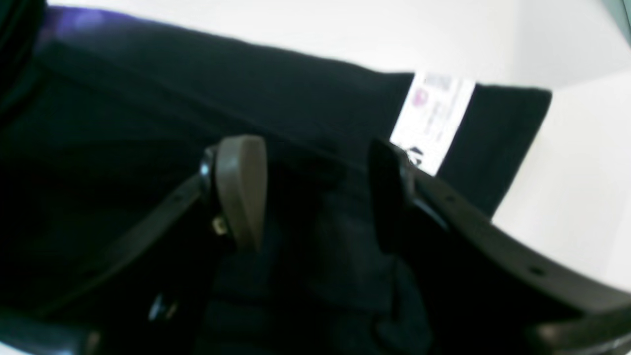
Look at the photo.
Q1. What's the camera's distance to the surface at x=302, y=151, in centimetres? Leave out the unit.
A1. 13.2

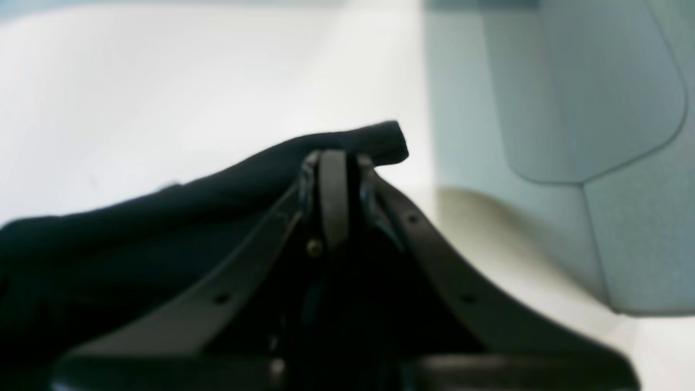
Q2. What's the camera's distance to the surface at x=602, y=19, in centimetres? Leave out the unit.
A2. 24.2

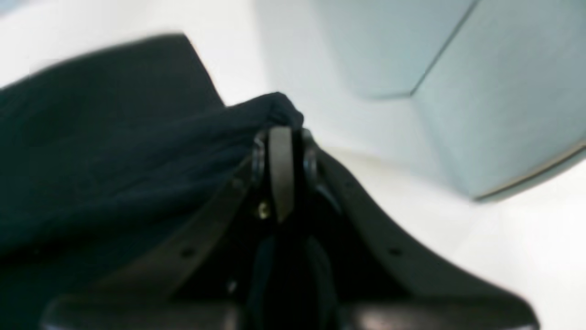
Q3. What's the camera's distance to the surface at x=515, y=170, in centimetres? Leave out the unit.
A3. 15.0

